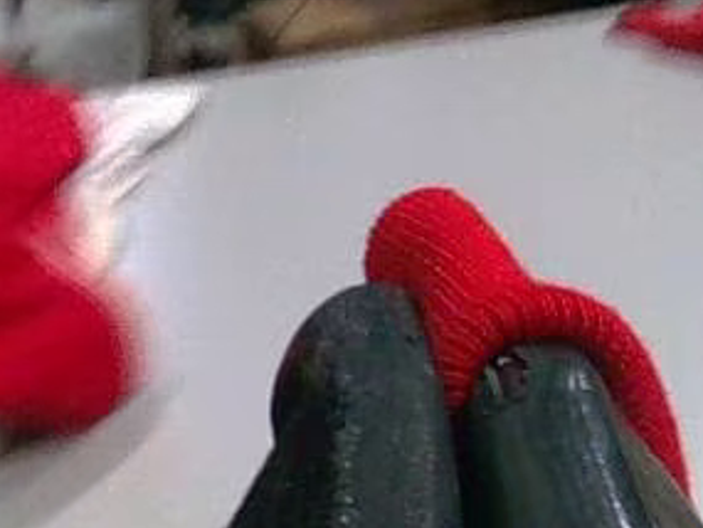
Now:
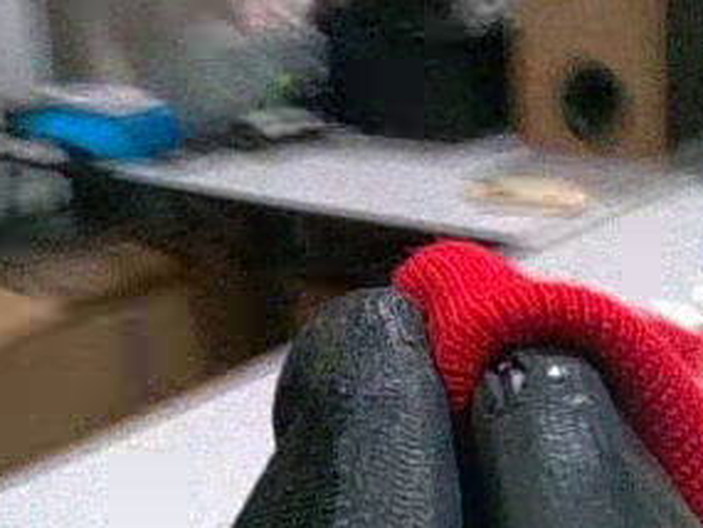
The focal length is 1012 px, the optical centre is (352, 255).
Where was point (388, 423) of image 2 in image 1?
on the gripper
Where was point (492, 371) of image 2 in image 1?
on the gripper
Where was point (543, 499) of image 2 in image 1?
on the gripper
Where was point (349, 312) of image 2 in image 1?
on the gripper
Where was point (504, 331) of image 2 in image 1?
on the gripper
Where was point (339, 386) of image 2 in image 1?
on the gripper
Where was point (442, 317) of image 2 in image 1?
on the gripper
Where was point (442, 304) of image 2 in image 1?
on the gripper
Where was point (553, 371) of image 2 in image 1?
on the gripper
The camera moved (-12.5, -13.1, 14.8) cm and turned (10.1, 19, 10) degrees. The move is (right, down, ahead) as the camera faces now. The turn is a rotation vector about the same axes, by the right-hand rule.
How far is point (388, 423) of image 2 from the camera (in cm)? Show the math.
Match in image 1: it moves with the camera, so can't triangulate
Estimated depth ≈ 7.1 cm
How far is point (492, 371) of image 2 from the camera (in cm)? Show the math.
Match in image 1: it moves with the camera, so can't triangulate
Estimated depth ≈ 8.2 cm
